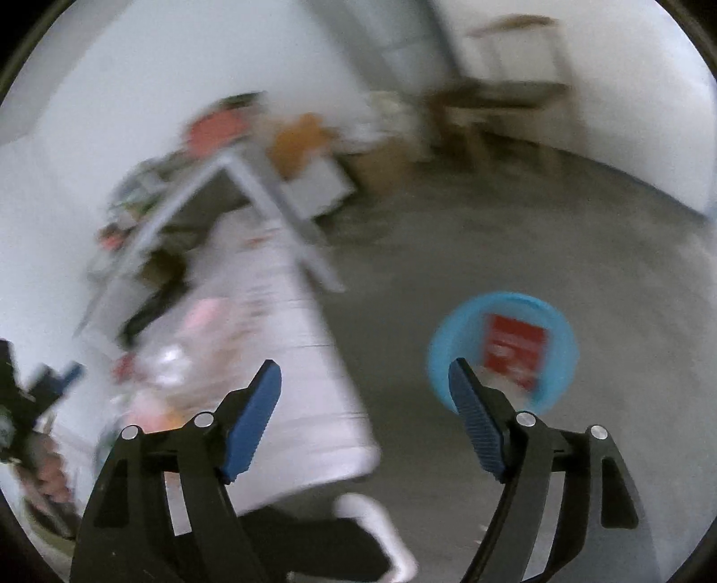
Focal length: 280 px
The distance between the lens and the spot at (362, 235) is 130 centimetres.
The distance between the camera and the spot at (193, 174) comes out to 67 centimetres.
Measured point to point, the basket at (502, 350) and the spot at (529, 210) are 66 centimetres apart.
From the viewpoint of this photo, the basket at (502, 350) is 51 centimetres away.
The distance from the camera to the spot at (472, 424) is 8 centimetres.
